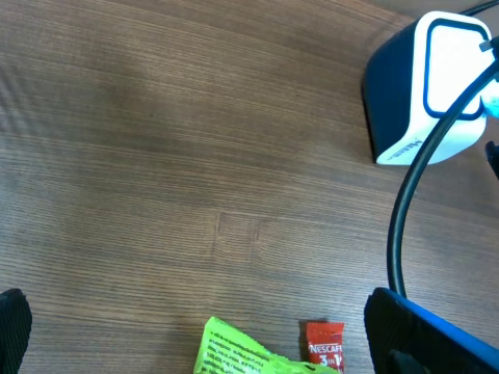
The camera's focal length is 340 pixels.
(1) The red sachet: how far in front of the fingers, along the direction the hand points?
Solution: 13.5 centimetres.
(2) How far must the jaws travel forward to reach the level of the green packet?
Solution: 9.7 centimetres.
(3) The green packet — how much sideways and how much up or down to line up?
Solution: Right: 2.4 centimetres, down: 14.5 centimetres.
(4) how far to strafe and how far to raise or lower to aim at the red sachet
Solution: Right: 10.8 centimetres, down: 16.7 centimetres.
